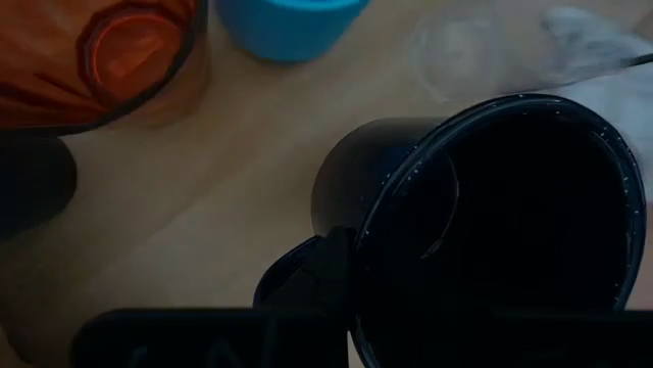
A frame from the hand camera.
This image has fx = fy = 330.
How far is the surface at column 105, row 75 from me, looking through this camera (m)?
0.174
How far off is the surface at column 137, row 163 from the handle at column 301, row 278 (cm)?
17.4
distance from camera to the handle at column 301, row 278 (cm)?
6.8
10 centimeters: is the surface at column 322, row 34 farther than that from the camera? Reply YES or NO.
YES
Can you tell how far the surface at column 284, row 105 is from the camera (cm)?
21.4
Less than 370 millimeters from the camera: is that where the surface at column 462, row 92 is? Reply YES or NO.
YES
